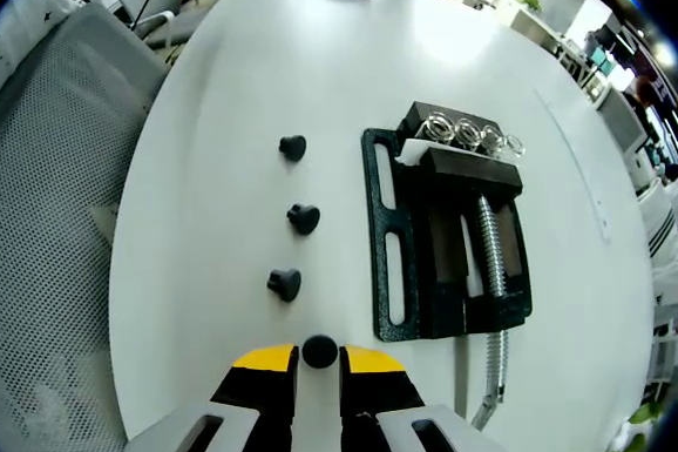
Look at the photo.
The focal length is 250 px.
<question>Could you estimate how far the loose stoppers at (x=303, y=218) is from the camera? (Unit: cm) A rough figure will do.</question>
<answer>14 centimetres</answer>
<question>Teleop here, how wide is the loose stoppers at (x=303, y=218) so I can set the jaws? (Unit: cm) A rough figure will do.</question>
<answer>2 centimetres</answer>
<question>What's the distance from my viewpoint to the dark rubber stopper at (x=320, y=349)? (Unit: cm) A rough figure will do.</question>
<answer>12 centimetres</answer>
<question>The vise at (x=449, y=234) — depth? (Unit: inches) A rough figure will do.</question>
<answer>5 inches</answer>
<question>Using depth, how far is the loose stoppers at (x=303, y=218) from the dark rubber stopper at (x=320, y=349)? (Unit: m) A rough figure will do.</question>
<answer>0.07 metres</answer>
